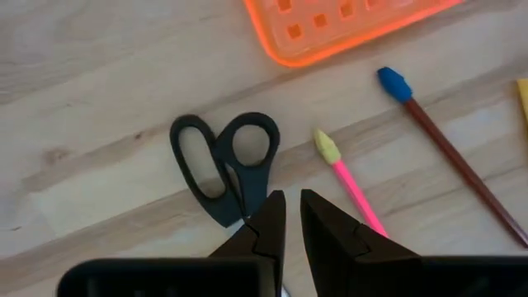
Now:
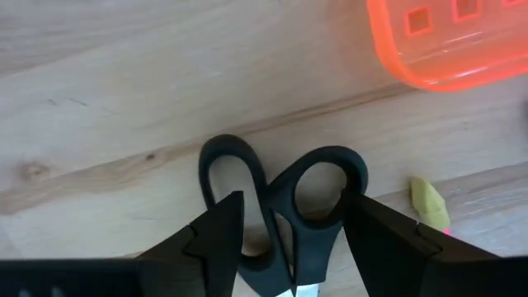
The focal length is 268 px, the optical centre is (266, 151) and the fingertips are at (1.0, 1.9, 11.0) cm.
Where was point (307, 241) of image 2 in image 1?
[246, 177]
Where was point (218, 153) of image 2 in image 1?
[181, 126]
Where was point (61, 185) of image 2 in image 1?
[77, 164]
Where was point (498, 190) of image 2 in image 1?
[371, 134]
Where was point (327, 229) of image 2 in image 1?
[258, 167]
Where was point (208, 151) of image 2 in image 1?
[175, 126]
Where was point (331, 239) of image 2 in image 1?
[265, 176]
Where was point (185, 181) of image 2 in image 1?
[164, 150]
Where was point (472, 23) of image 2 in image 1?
[324, 31]
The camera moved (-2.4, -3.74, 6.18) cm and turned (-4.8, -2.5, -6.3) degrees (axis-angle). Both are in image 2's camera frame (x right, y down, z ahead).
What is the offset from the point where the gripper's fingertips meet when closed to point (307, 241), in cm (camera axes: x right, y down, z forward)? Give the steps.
Same point in image 1: (246, 177)
Lens distortion: small
Without the rotation = (246, 177) rotated by (4.8, 2.5, 6.3) degrees = (256, 153)
Parallax in y = 153 - 241 = -88 px
Pixels from centre = 153 - 151 = 2 px
Depth = (focal length * move down - pixels from centre * move ahead) / parallax = (268 * (-3.74) - 2 * 6.18) / (-88) = (-1002.32 - 12.36) / (-88) = -1014.68 / (-88) = 11.5 cm
Right of the camera = (x - centre x) * depth / focal length = (307 - 266) * 11.5 / 268 = 1.8 cm
Down from the camera = (y - centre y) * depth / focal length = (241 - 151) * 11.5 / 268 = 3.9 cm
Offset = (right, down, depth) - fingertips = (1.8, 3.9, 11.5) - (1.0, 1.9, 11.0) = (0.8, 2.0, 0.5) cm
If I closed now, would that point be between the fingertips? no
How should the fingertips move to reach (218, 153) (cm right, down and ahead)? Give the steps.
Same point in image 1: (181, 126)
Lens distortion: small
Without the rotation = (181, 126) rotated by (4.8, 2.5, 6.3) degrees = (197, 95)
Parallax in y = 95 - 153 = -58 px
Pixels from centre = 95 - 151 = -56 px
Depth = (focal length * move down - pixels from centre * move ahead) / parallax = (268 * (-3.74) - (-56) * 6.18) / (-58) = (-1002.32 - (-346.08)) / (-58) = -656.24 / (-58) = 11.3 cm
Right of the camera = (x - centre x) * depth / focal length = (218 - 266) * 11.3 / 268 = -2.0 cm
Down from the camera = (y - centre y) * depth / focal length = (153 - 151) * 11.3 / 268 = 0.1 cm
Offset = (right, down, depth) - fingertips = (-2.0, 0.1, 11.3) - (1.0, 1.9, 11.0) = (-3.0, -1.8, 0.3) cm
If I closed now, would that point be between the fingertips? maybe
